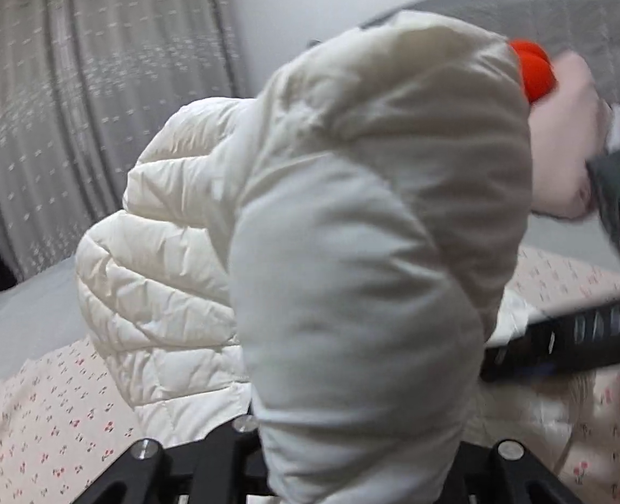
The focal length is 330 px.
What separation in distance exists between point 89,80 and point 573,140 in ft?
7.995

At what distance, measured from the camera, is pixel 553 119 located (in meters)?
0.496

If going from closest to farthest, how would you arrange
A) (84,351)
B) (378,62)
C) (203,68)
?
(378,62)
(84,351)
(203,68)

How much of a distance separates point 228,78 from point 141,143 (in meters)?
0.797

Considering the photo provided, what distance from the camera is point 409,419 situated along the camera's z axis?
48mm

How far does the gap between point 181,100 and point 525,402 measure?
2.448 metres

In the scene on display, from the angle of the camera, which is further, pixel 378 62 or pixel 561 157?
pixel 561 157

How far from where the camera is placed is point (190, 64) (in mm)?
2008

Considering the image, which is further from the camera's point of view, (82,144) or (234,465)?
(82,144)

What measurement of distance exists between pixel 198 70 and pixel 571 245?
242.8 cm

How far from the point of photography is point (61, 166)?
1641 millimetres

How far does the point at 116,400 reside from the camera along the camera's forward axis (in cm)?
29.8

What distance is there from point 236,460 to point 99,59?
248.6 centimetres

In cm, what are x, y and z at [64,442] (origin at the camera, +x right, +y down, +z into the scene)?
(-26.8, 19.4, 23.9)

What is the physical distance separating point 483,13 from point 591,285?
3.526 feet

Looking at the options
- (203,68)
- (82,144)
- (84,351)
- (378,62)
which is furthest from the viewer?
(203,68)

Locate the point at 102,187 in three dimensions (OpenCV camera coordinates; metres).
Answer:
(-1.337, -0.437, 1.826)

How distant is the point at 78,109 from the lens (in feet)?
5.304

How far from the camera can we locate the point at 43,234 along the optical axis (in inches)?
64.06

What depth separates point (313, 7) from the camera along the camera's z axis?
1.520 m

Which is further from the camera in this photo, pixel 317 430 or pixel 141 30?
pixel 141 30

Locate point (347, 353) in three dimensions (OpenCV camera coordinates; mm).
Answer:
(6, 16, 49)

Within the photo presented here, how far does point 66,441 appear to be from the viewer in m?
0.240
